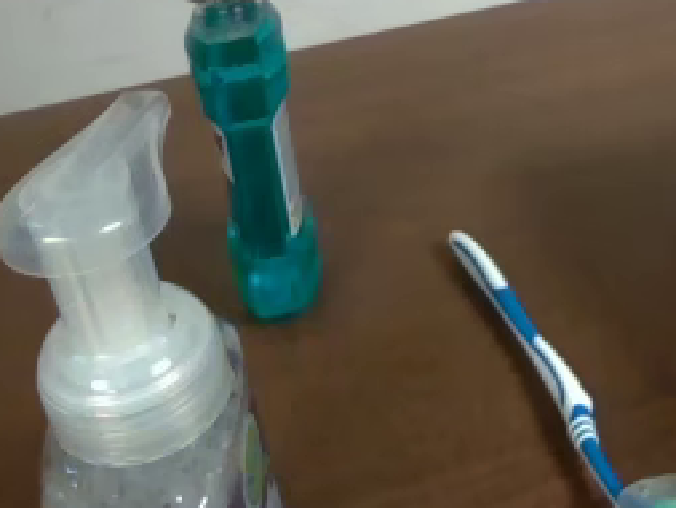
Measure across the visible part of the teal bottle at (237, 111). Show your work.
True size ≈ 3.1 cm
Edges: (206, 117), (285, 103)
Size in pixels = √((285 − 206)² + (117 − 103)²) = 80 px
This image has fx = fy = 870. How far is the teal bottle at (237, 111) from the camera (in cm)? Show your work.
Depth = focal length × true size ÷ size in pixels = 870 × 3.1 ÷ 80 = 33.7 cm
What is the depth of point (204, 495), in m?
0.178
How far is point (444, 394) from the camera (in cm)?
32.9
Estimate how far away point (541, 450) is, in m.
0.300
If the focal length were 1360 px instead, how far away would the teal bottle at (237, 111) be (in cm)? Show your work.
Depth = focal length × true size ÷ size in pixels = 1360 × 3.1 ÷ 80 = 52.7 cm
